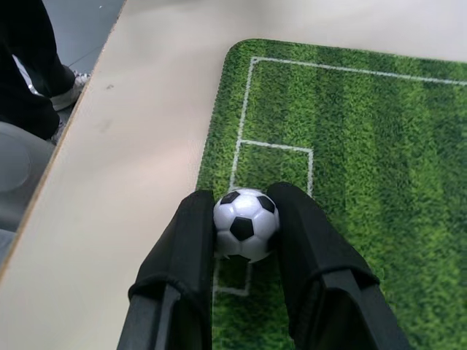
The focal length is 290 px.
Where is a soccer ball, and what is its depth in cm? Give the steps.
Pixel: (245, 224)
Endpoints: (246, 189), (246, 257)
Size in pixels = 257 - 189 = 68 px
Actual size ~ 2.0 cm
Distance = focal length * actual size / size in pixels = 290 * 2.0 / 68 = 8.5 cm
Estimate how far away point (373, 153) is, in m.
0.115
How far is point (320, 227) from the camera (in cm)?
6.9
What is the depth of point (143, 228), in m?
0.109
